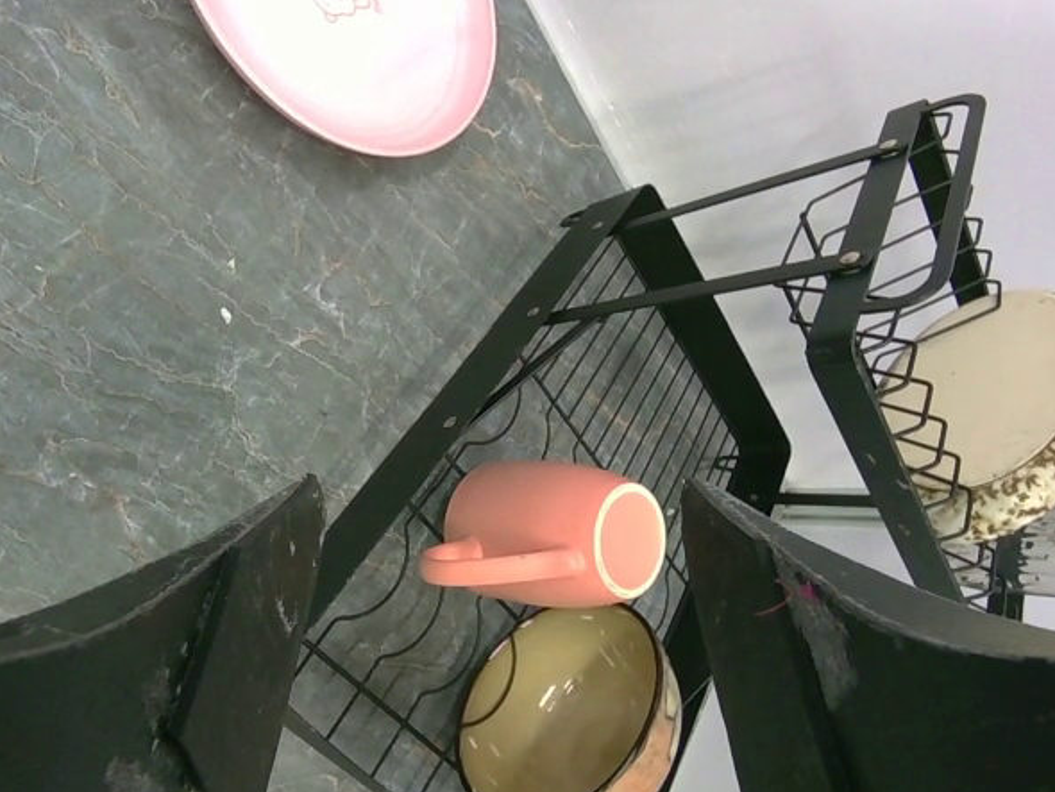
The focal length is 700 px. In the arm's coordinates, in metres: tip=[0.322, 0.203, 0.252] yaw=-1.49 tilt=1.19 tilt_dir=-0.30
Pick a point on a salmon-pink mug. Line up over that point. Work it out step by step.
Salmon-pink mug: pixel (546, 533)
Where the gripper would land: (155, 513)
Gap right in the image ≈ 0.154 m
Gap up in the image ≈ -0.011 m
Image right, in the arm's axes = (cos(yaw), sin(yaw)) = (cos(-1.49), sin(-1.49)) = (0.081, -0.997)
Image up, in the arm's axes = (-sin(yaw), cos(yaw)) = (0.997, 0.081)
Move = gap right × image right + gap up × image up = 0.154 × (0.081, -0.997) + (-0.011) × (0.997, 0.081) = (0.002, -0.154) m
Goal = tip + move = (0.322, 0.203) + (0.002, -0.154) = (0.324, 0.049) m
Length of the move = √(0.002² + (-0.154)²) = 0.154 m
Already lined up (within 0.02 m)? 0.154 ≥ 0.02, so no
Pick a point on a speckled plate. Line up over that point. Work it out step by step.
Speckled plate: pixel (1004, 370)
Where the gripper would land: (155, 513)
Gap right in the image ≈ 0.324 m
Gap up in the image ≈ 0.069 m
Image right, in the arm's axes = (cos(yaw), sin(yaw)) = (cos(-1.49), sin(-1.49)) = (0.081, -0.997)
Image up, in the arm's axes = (-sin(yaw), cos(yaw)) = (0.997, 0.081)
Move = gap right × image right + gap up × image up = 0.324 × (0.081, -0.997) + 0.069 × (0.997, 0.081) = (0.095, -0.317) m
Goal = tip + move = (0.322, 0.203) + (0.095, -0.317) = (0.417, -0.114) m
Length of the move = √(0.095² + (-0.317)²) = 0.331 m
Already lined up (within 0.02 m)? 0.331 ≥ 0.02, so no
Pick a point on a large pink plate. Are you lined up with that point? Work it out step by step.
Large pink plate: pixel (372, 58)
Where the gripper would land: (155, 513)
Gap right in the image ≈ 0.098 m
Gap up in the image ≈ 0.273 m
Image right, in the arm's axes = (cos(yaw), sin(yaw)) = (cos(-1.49), sin(-1.49)) = (0.081, -0.997)
Image up, in the arm's axes = (-sin(yaw), cos(yaw)) = (0.997, 0.081)
Move = gap right × image right + gap up × image up = 0.098 × (0.081, -0.997) + 0.273 × (0.997, 0.081) = (0.280, -0.076) m
Goal = tip + move = (0.322, 0.203) + (0.280, -0.076) = (0.602, 0.127) m
Length of the move = √(0.280² + (-0.076)²) = 0.290 m
Lined up (within 0.02 m)? 0.290 ≥ 0.02, so no
